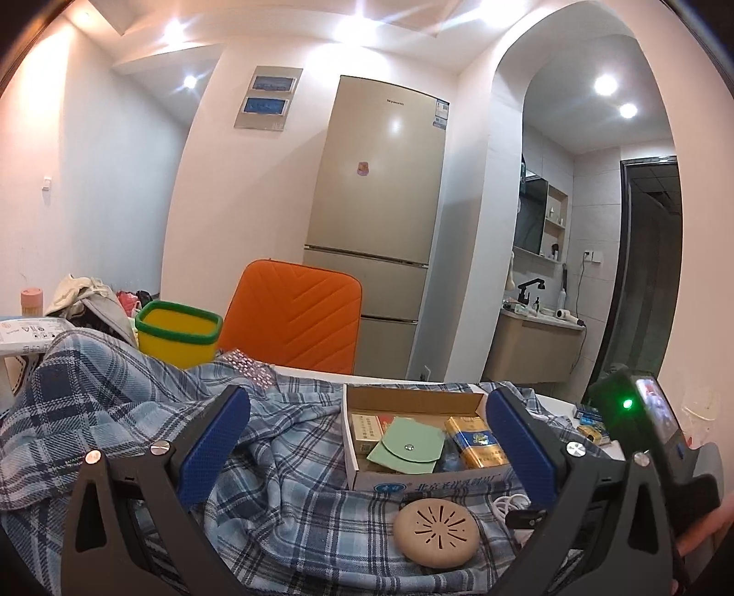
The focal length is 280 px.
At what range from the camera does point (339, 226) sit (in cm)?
107.4

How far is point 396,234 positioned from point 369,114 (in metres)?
0.55

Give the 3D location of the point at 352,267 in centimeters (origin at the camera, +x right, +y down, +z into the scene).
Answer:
(-5.3, -15.4, 111.4)

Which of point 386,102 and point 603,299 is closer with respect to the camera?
point 386,102

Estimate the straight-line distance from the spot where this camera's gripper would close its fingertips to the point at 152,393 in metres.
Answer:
0.15

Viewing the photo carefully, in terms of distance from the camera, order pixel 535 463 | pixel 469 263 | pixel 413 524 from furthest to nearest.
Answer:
pixel 469 263 → pixel 413 524 → pixel 535 463

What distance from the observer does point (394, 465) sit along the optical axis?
0.840 ft

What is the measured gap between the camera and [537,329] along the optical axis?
1.41 metres

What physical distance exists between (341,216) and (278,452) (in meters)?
0.95

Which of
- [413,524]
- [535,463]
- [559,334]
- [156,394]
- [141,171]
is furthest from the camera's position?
[141,171]

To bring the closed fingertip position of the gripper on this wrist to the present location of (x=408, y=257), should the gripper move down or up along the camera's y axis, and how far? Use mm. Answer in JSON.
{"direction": "up", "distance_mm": 235}

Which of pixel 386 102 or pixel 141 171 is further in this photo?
pixel 141 171

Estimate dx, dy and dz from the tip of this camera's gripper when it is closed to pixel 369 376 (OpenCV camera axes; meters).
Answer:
(0.016, 0.274, 1.088)

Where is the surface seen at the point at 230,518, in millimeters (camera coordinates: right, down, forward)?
(-106, 167, 155)

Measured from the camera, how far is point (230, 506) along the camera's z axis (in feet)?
0.56

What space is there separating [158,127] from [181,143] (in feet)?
1.60

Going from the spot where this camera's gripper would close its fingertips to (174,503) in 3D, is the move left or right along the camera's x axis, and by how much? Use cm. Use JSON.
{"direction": "left", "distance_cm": 4.4}

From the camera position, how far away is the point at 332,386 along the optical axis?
46.6 centimetres

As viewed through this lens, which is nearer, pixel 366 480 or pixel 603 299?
pixel 366 480

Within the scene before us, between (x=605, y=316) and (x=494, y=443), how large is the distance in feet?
6.36

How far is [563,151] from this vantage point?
171.4 centimetres

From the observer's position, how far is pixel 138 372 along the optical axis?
0.459ft

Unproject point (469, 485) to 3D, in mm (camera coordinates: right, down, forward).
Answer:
(110, 192, 242)

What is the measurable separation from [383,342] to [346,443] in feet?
3.04

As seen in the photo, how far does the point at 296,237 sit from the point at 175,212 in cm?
79.8

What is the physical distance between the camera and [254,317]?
0.70m

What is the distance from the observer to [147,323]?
1.015 ft
